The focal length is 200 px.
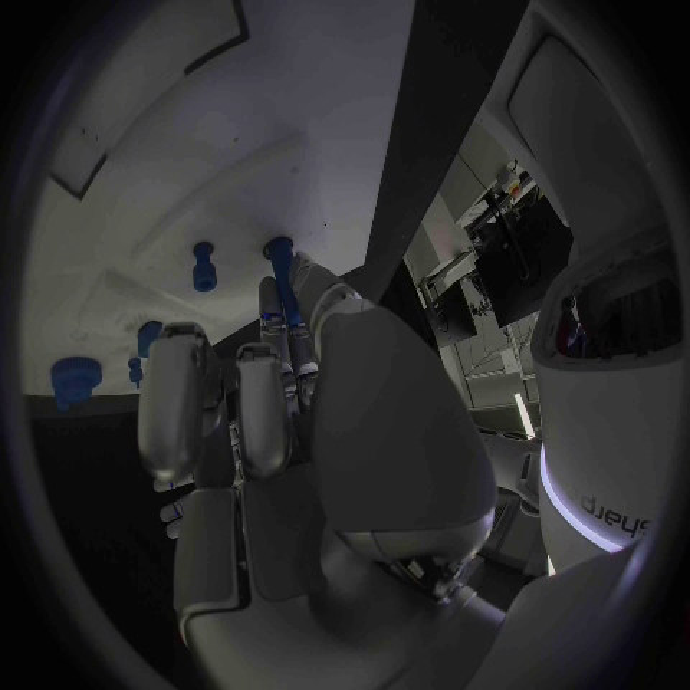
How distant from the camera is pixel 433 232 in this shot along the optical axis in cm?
115.1

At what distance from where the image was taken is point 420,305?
4.259 feet

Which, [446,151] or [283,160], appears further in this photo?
[446,151]

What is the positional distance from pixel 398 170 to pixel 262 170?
0.099 meters

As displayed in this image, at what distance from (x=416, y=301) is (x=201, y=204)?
1.381m

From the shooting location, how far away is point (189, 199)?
64 millimetres

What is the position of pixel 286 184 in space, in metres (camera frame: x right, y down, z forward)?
(-0.028, -0.068, 0.088)

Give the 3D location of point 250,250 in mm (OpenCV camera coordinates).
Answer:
(-59, -50, 116)

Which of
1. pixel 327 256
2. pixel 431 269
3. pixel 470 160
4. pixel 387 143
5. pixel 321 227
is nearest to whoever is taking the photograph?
pixel 387 143

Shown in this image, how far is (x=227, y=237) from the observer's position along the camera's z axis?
9.6cm

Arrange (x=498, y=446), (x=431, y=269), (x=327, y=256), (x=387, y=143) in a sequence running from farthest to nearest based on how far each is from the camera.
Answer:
(x=431, y=269) > (x=498, y=446) > (x=327, y=256) > (x=387, y=143)

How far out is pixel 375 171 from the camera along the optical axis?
0.365 feet

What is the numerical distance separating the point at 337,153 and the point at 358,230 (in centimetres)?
8.2

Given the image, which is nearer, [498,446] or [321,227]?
[321,227]

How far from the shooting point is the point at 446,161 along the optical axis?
123 millimetres

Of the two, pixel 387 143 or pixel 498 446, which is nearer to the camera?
pixel 387 143

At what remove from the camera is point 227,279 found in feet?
0.422

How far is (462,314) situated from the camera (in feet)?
4.082

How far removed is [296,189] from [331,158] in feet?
0.079

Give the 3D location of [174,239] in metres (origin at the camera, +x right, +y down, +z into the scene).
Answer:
(-0.086, -0.044, 0.074)

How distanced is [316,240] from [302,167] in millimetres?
63

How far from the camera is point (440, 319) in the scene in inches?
52.74

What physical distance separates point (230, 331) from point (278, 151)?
185mm
